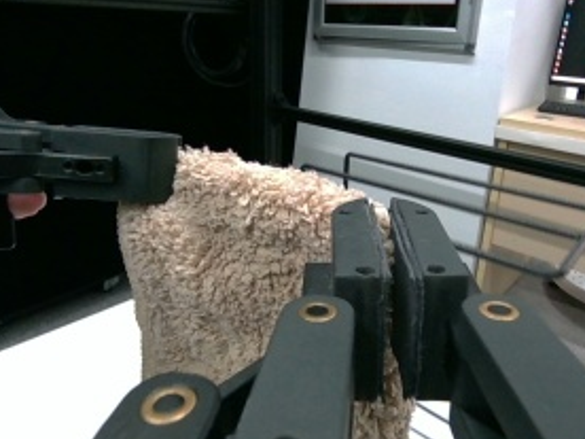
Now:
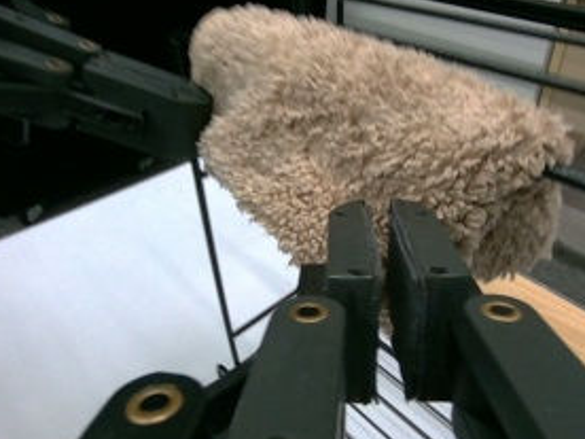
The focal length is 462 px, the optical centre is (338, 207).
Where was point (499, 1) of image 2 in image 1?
[444, 144]
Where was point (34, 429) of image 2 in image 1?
out of view
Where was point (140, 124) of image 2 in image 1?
moved
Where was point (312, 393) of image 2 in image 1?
on the gripper
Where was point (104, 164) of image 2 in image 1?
[69, 283]
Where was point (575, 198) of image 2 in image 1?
hidden
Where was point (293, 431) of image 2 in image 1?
on the gripper
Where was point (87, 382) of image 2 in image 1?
out of view
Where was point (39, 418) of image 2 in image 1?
out of view
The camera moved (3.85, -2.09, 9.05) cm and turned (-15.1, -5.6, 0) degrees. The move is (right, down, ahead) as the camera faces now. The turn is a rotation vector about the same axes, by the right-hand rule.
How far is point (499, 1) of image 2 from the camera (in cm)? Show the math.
Match in image 1: (444, 144)
Lens distortion: small
Corrected for the turn = (444, 144) rotated by (15.1, 5.6, 0) degrees = (503, 8)
Parallax in y = 8 - 1 = 7 px, too small to triangulate
Estimated depth ≈ 97.1 cm
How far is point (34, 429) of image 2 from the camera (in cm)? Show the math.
Match in image 1: out of view, so can't triangulate
Estimated depth ≈ 32.4 cm
